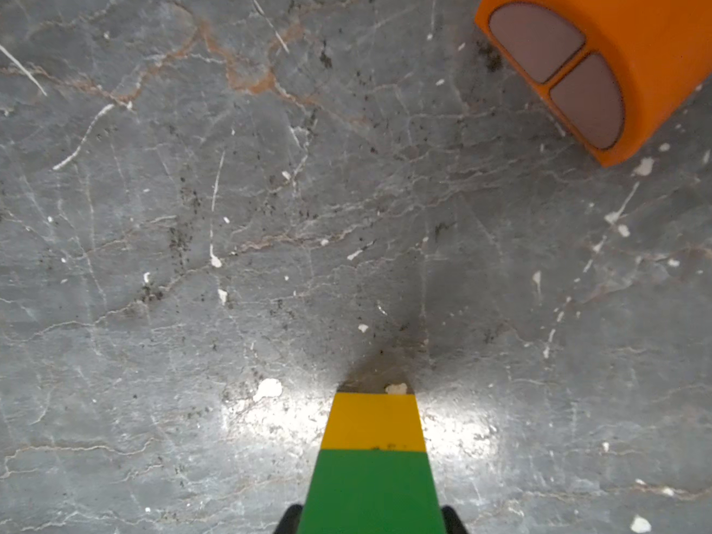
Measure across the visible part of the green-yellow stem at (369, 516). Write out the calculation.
True size ~ 3.2 cm
Opposite edges: (301, 516), (441, 516)
Apparent size = 441 - 301 = 140 px
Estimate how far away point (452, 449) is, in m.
0.15
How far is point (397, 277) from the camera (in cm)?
13.5
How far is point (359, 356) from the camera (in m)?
0.14
